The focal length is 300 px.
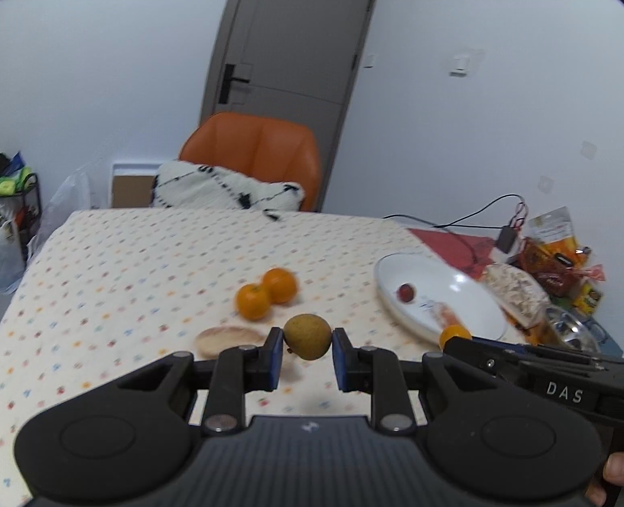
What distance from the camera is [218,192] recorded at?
0.866 metres

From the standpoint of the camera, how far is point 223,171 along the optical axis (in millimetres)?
885

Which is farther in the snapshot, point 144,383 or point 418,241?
point 418,241

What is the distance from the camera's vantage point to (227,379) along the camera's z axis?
80mm

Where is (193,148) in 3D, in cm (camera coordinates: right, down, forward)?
(-39.3, -35.3, 89.8)

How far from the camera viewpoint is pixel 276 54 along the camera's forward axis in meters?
1.453

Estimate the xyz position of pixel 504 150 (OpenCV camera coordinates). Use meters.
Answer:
(0.701, -0.379, 0.881)

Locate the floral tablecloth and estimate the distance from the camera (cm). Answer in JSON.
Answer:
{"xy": [111, 277], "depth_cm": 30.9}

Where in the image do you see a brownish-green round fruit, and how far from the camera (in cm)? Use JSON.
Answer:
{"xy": [307, 336], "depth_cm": 14.8}

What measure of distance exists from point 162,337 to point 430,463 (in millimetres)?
275

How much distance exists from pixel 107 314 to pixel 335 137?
1.868m

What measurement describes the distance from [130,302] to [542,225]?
39.93 inches

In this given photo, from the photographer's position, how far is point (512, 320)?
0.450m

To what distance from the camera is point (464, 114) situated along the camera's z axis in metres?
1.023

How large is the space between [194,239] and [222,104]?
1380 mm

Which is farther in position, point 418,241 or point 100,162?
point 100,162

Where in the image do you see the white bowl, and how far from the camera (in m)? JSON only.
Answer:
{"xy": [389, 295], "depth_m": 0.348}

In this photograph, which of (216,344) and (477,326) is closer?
(216,344)

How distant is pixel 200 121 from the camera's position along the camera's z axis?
1.502 meters

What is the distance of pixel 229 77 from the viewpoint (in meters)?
1.429
